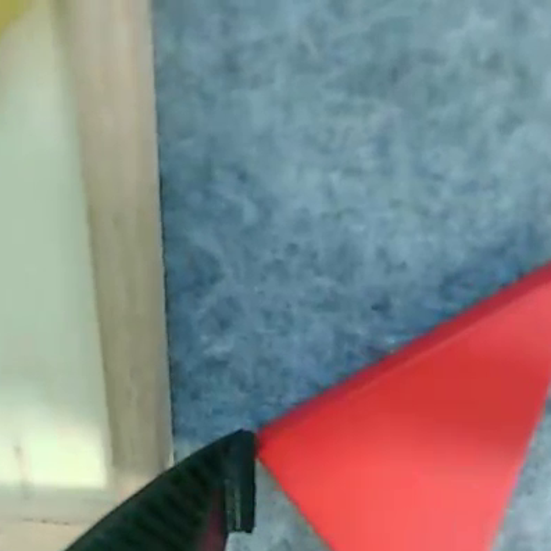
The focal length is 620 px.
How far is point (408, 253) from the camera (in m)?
0.11
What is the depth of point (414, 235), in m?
0.11
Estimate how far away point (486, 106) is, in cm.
10.1
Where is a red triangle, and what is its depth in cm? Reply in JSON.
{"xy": [400, 461], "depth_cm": 11.0}
